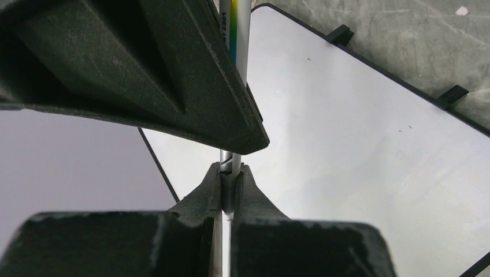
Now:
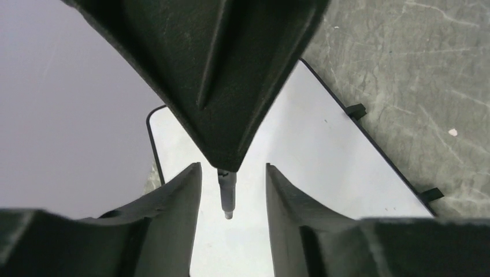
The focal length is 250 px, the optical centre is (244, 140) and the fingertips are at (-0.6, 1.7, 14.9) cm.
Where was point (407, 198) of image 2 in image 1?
[423, 109]
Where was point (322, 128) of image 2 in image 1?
[308, 68]
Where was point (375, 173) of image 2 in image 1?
[377, 96]
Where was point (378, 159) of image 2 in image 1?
[379, 78]
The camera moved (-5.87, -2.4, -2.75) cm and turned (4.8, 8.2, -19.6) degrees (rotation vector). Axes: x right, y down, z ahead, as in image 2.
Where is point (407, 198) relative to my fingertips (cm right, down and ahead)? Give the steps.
Same point in image 1: (423, 109)
Lens distortion: small
Without the rotation = (423, 109) rotated by (-4.8, -8.2, 19.6) degrees = (371, 182)
Disparity in x = 371 - 407 = -36 px
Pixels from centre = 371 - 244 = 127 px
Depth = (focal length * move right - pixels from centre * move ahead) / disparity = (250 * (-5.87) - 127 * (-2.75)) / (-36) = (-1467.5 - (-349.25)) / (-36) = -1118.25 / (-36) = 31.1 cm
Right of the camera ≈ 20.6 cm
Down from the camera ≈ 7.3 cm
Offset = (right, down, depth) - fingertips = (20.6, 7.3, 31.1) - (-0.6, 1.7, 14.9) = (21.2, 5.6, 16.2) cm
Between the fingers? no
